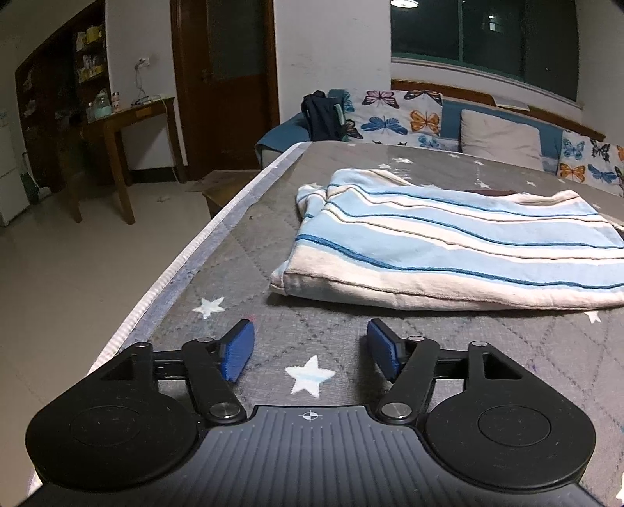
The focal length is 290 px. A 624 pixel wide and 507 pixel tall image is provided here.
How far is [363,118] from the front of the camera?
155.8 cm

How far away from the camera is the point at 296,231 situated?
0.899 ft

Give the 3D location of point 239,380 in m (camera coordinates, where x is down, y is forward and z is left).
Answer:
(0.068, 0.146, 0.039)

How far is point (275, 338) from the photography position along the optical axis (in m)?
0.171

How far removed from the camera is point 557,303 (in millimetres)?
159

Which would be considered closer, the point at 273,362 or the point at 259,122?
the point at 273,362

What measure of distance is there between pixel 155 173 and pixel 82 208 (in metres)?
0.853

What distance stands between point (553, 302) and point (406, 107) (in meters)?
1.681

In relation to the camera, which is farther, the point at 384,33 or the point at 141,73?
the point at 141,73

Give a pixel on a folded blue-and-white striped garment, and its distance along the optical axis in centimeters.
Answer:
[449,250], 20.5 centimeters

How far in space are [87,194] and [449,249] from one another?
349.1cm

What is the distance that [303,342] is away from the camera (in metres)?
0.167

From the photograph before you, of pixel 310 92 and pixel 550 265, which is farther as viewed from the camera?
pixel 310 92

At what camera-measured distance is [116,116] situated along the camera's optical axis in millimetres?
1447

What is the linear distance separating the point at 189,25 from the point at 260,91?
911mm

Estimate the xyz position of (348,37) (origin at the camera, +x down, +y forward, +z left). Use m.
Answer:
(-1.476, 1.556, -0.249)

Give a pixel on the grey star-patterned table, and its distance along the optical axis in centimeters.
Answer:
(242, 250), 25.1 centimeters

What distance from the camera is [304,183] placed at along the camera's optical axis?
1.238 feet

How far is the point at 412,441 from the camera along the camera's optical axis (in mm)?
49
